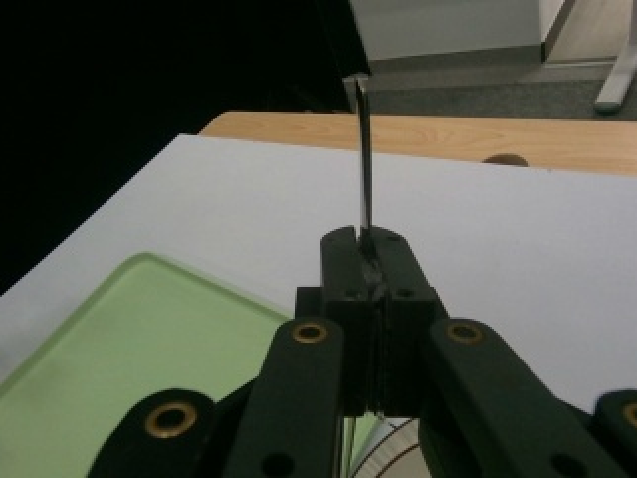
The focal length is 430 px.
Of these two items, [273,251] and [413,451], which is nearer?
[413,451]

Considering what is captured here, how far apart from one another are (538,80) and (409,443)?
1.647 meters

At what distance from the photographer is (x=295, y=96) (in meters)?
1.641

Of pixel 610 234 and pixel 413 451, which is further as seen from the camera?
pixel 610 234

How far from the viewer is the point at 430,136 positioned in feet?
1.688

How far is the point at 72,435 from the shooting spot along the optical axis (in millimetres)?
386

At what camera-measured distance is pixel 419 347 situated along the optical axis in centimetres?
7.7

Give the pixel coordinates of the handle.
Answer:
(365, 158)

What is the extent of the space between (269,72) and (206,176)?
3.483 feet

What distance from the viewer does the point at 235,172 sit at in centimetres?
58.9

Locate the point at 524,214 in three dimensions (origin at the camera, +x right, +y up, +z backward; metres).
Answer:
(0.173, 0.021, -0.360)

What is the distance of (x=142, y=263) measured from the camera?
0.522 metres

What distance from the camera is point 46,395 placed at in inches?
17.00

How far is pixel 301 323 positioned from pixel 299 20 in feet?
4.911

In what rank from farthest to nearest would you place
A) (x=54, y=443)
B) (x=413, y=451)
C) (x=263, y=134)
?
(x=263, y=134) → (x=54, y=443) → (x=413, y=451)

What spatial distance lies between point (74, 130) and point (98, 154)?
3.05 inches

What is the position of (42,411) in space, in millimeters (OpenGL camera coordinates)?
(-266, -166, -418)

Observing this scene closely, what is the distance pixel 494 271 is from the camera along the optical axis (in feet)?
1.095
